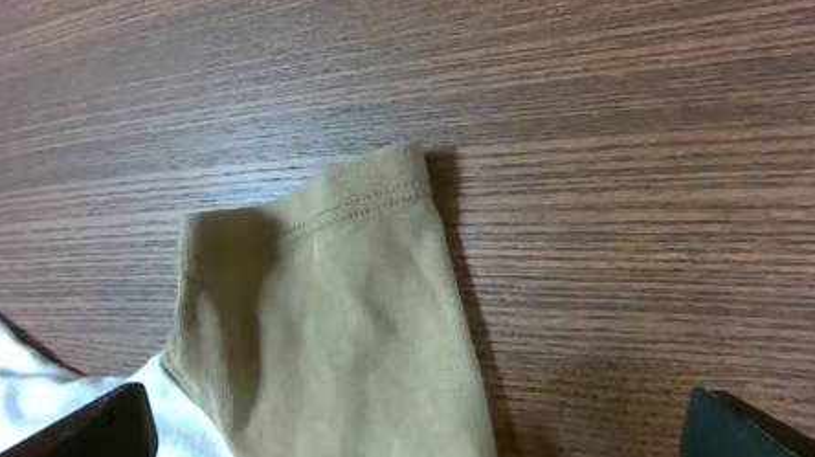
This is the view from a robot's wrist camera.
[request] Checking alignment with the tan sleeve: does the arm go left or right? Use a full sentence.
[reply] Aligning the TCP with the tan sleeve requires a shift to the left.
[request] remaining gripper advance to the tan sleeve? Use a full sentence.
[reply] The tan sleeve lies ahead of the gripper tips, along the gripper axis, by 2.0 inches.
